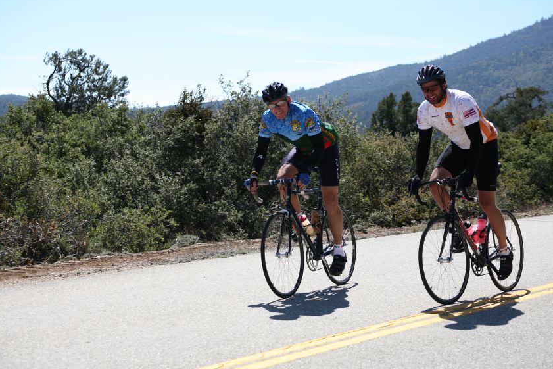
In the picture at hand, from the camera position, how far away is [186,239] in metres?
9.89

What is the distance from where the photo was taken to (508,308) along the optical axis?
5.03 m

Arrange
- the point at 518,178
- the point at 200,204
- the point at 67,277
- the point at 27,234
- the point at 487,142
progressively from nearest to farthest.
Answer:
the point at 487,142
the point at 67,277
the point at 27,234
the point at 200,204
the point at 518,178

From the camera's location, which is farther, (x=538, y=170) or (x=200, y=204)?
(x=538, y=170)

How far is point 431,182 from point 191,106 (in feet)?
47.4

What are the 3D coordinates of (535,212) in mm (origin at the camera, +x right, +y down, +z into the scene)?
(6477, 691, 13653)

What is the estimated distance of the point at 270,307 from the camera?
5.12 meters

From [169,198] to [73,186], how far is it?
713cm

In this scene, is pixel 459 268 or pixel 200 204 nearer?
pixel 459 268

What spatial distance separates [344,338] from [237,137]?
1308cm

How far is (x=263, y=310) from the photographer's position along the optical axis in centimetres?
499

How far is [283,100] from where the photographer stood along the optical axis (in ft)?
17.8

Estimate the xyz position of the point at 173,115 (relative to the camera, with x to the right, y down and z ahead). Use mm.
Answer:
(-3504, -2358, 18567)

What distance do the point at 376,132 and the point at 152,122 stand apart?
8.53 metres

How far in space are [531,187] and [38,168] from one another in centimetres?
1769

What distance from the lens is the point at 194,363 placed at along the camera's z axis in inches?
145

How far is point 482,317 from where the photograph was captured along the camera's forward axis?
4.77 meters

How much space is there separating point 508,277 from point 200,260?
4077 mm

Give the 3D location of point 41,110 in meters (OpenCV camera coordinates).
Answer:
(-17.64, -5.58, 40.77)

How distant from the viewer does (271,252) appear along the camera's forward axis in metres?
5.49

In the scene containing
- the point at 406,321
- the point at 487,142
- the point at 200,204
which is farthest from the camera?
the point at 200,204

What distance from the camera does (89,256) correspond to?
8.49 m
